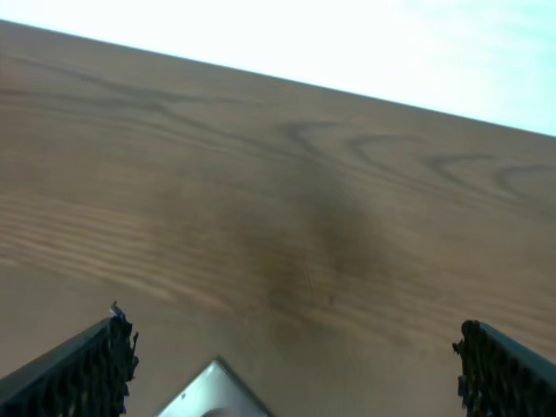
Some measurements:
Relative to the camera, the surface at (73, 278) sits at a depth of 389 millimetres.
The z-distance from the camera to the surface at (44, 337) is 359 millimetres.
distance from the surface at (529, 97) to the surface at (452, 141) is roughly 119 millimetres
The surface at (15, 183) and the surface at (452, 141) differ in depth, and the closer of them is the surface at (15, 183).
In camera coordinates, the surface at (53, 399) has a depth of 68 millimetres.
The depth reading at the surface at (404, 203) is 457 millimetres.
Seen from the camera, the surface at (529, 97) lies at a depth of 492 millimetres.
